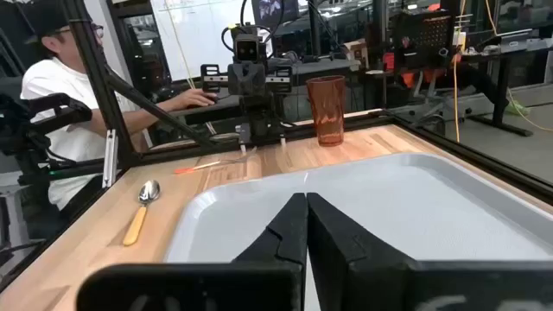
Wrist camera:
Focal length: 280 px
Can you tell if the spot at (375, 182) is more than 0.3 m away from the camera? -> yep
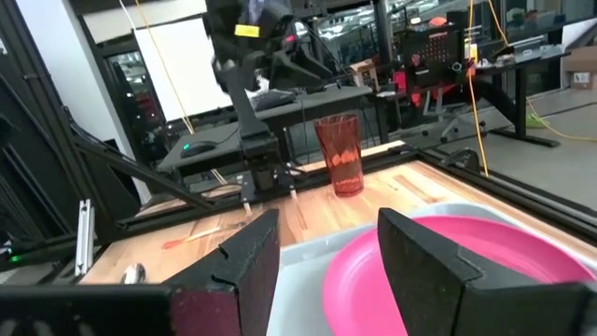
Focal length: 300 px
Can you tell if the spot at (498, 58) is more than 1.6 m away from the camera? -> yep
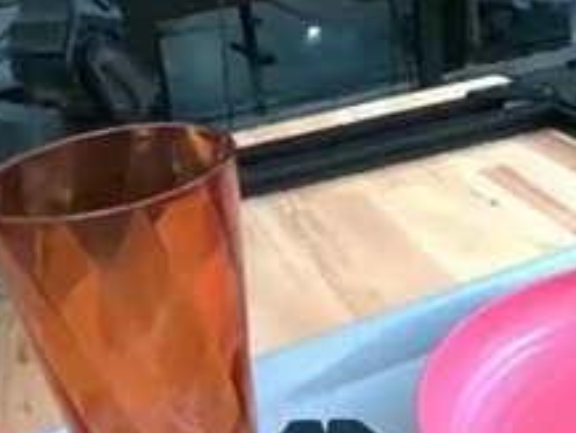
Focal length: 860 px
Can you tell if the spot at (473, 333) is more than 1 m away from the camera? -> nope
